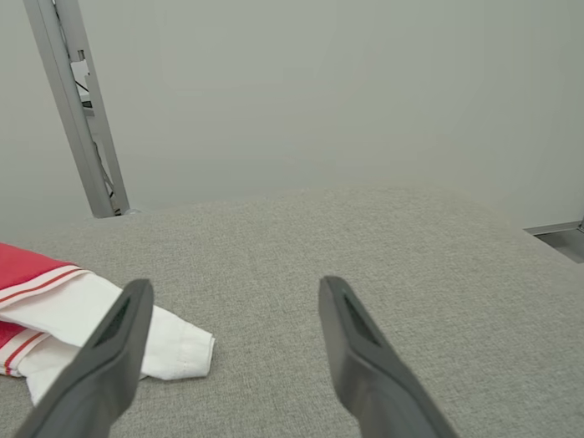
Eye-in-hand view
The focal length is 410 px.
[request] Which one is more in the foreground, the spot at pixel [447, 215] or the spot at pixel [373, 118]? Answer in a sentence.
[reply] Between the spot at pixel [447, 215] and the spot at pixel [373, 118], the lens is nearest to the spot at pixel [447, 215].
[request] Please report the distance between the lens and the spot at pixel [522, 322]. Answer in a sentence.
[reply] The z-distance from the camera to the spot at pixel [522, 322] is 27.1 centimetres.
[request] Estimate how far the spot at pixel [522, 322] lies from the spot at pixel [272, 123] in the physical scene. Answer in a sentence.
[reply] Between the spot at pixel [272, 123] and the spot at pixel [522, 322], the distance is 48.0 centimetres.
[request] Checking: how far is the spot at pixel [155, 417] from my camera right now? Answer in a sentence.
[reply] The spot at pixel [155, 417] sits 20.0 centimetres from the camera.
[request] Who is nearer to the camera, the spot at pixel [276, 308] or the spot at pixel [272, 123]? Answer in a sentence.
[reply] Between the spot at pixel [276, 308] and the spot at pixel [272, 123], the lens is nearest to the spot at pixel [276, 308].
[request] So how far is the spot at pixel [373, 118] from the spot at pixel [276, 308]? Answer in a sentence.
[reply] distance from the spot at pixel [373, 118] to the spot at pixel [276, 308] is roughly 51.2 centimetres
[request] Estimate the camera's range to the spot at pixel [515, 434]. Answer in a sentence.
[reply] The distance between the lens and the spot at pixel [515, 434] is 20.4 centimetres.
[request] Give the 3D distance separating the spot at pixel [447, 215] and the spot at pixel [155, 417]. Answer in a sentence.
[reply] From the spot at pixel [447, 215] to the spot at pixel [155, 417] it is 30.3 centimetres.
